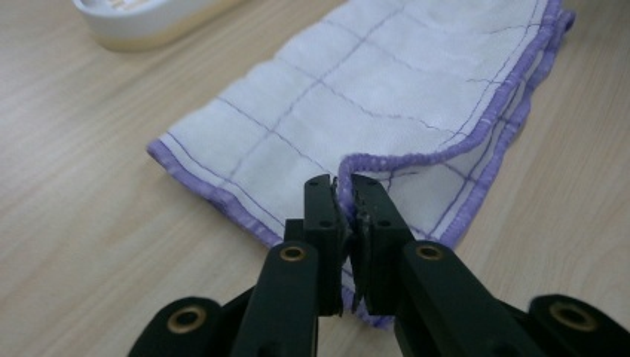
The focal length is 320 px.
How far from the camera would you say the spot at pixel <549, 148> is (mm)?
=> It's 169 mm away.
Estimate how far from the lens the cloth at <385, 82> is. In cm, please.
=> It's roughly 18.9 cm from the lens.
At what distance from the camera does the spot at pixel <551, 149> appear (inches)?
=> 6.6 in or so.
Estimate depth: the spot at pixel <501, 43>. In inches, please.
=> It's 7.8 in away.
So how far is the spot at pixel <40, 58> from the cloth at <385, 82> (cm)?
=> roughly 21.7 cm
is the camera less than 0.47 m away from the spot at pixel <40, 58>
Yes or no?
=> yes
